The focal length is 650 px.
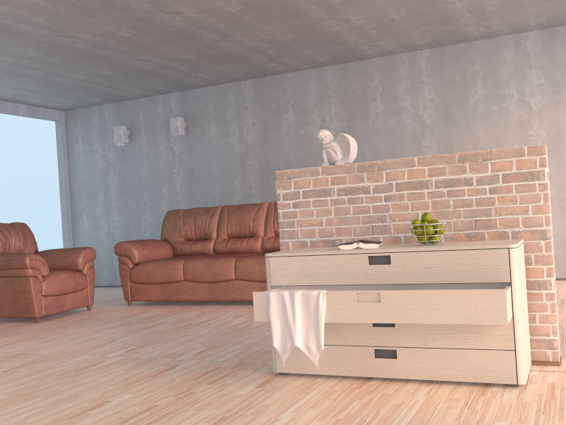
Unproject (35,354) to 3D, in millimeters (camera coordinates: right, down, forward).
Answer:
(-1614, 928, 4174)

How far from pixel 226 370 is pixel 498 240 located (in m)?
1.54

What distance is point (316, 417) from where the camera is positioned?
255 cm

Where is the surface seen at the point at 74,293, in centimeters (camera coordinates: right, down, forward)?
(-198, 77, 611)

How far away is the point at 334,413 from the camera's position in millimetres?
2585

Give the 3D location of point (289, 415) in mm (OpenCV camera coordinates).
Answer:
(24, 808, 2586)

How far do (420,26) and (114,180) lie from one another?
14.9ft

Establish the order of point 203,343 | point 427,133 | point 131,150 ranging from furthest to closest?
1. point 131,150
2. point 427,133
3. point 203,343

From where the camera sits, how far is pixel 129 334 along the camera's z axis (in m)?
4.78

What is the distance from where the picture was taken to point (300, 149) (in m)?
7.60

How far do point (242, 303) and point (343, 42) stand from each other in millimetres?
2734

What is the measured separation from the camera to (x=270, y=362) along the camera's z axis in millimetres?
3557

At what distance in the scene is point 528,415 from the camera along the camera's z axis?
244 centimetres

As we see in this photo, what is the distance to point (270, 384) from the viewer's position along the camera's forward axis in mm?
3098

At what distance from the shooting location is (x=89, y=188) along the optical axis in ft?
29.0

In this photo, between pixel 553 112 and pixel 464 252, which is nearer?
pixel 464 252

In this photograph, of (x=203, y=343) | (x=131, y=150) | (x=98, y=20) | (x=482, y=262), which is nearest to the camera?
(x=482, y=262)

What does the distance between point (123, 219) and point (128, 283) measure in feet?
7.56

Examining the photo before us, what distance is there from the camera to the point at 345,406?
2.67 meters

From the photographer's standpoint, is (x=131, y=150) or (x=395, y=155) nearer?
(x=395, y=155)

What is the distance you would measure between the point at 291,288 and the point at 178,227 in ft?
12.8

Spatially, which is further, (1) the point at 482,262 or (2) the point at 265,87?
(2) the point at 265,87

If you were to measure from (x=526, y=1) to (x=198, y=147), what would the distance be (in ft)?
13.5
